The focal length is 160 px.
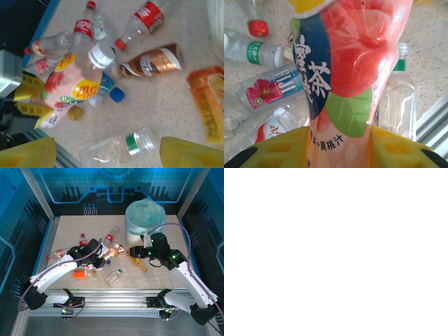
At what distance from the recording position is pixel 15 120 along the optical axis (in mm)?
207

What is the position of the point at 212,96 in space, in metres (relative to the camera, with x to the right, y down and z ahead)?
(0.159, 0.020, 0.257)

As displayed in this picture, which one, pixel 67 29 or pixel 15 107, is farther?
pixel 67 29

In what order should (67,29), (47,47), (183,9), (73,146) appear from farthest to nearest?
(67,29)
(47,47)
(73,146)
(183,9)

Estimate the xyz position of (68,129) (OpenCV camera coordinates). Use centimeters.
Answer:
(-12.6, 13.0, 45.4)

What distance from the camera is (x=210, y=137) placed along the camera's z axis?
251 millimetres

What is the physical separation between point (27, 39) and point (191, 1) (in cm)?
67.3

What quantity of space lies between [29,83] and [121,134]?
230mm

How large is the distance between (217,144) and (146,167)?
0.145 metres

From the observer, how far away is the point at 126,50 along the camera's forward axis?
442mm

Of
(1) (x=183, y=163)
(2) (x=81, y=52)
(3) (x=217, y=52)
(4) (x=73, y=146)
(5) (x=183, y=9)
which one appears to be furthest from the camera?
(2) (x=81, y=52)

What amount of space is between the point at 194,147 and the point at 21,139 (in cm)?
57.5

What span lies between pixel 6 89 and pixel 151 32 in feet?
1.107

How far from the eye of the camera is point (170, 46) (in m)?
0.318

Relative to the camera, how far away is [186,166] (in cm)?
6.6

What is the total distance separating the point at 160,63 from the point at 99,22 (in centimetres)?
21.7

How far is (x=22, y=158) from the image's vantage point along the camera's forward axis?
2.61 inches

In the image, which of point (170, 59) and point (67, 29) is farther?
point (67, 29)

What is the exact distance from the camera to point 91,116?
430mm

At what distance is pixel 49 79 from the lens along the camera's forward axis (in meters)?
0.231

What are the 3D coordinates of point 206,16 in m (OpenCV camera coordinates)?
(0.210, -0.150, 0.364)

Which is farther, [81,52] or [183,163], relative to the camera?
[81,52]

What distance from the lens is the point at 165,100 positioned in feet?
1.148
